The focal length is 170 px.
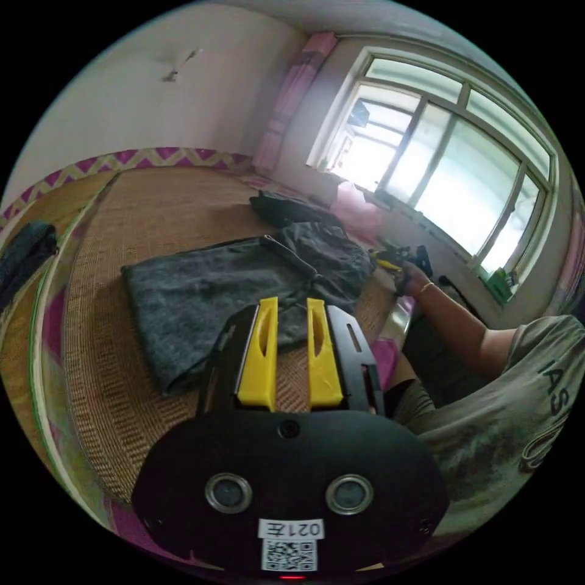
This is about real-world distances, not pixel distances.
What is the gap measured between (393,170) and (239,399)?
5.336 feet

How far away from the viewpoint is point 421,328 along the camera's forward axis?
3.303 ft

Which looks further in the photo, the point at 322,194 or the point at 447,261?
the point at 322,194

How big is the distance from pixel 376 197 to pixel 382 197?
0.047m

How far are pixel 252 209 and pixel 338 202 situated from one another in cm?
56.1

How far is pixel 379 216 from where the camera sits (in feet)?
3.084

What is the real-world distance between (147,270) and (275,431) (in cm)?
34.6

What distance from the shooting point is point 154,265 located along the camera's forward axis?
0.856 feet

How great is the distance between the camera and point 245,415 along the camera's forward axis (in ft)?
0.162

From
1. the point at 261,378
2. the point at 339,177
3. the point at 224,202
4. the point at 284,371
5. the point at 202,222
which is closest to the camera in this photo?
the point at 261,378

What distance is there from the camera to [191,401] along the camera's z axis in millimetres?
162

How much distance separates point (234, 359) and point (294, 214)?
598 millimetres

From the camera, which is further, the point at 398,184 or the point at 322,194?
the point at 322,194

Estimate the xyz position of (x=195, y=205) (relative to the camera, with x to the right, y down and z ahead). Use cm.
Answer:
(-36.7, -34.3, 53.2)

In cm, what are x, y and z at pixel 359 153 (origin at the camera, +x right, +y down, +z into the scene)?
(57.1, -124.5, 112.3)

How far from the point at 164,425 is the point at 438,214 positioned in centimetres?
167.2

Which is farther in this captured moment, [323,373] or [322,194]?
[322,194]

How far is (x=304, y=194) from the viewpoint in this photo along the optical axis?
142.1 cm

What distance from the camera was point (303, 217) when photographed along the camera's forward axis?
1.942 ft

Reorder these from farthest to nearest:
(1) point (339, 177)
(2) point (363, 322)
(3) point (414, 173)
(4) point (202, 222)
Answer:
(1) point (339, 177) → (3) point (414, 173) → (4) point (202, 222) → (2) point (363, 322)

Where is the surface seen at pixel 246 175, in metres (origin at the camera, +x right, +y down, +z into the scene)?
(-0.443, -1.132, 1.340)

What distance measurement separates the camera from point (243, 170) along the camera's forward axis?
5.096ft

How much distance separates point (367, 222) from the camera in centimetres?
92.4
